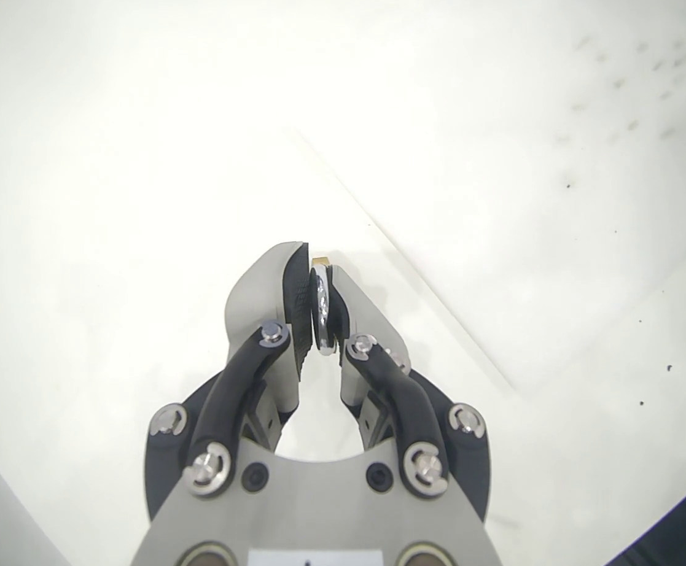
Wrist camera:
How far away does the padlock at (x=322, y=303) sit from the point where this was shot (millimeters)? Number only. Answer: 107
In this photo, does the spot at pixel (x=314, y=92) lie less than 330 millimetres from the point the shot was taken from? Reply YES or NO. Answer: YES
How far into the scene is the spot at pixel (x=182, y=278), counting from the camera (millimeters)? Number only. Answer: 167
From where this photo was taken, how far away is the spot at pixel (x=53, y=21) (millimeters)? Number only. Answer: 157
How far back from the lens is the spot at pixel (x=183, y=43) (millimeters)? Number only. Answer: 158
Please tell me the depth of the spot at pixel (x=33, y=520) as seen from the camera. (Unit: millimeters) Number only. Answer: 180
